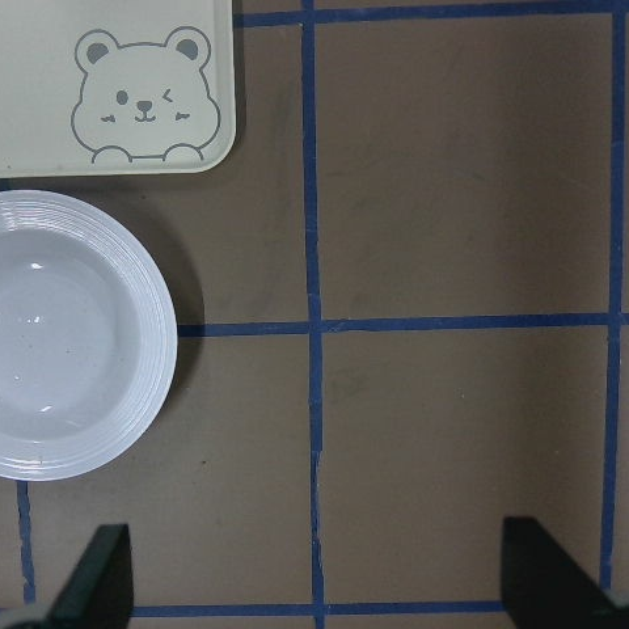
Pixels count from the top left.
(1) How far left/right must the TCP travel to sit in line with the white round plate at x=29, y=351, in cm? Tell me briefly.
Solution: Probably 20.5 centimetres left.
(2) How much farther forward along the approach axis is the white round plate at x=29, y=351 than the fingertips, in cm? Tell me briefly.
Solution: Looks like 33.1 centimetres.
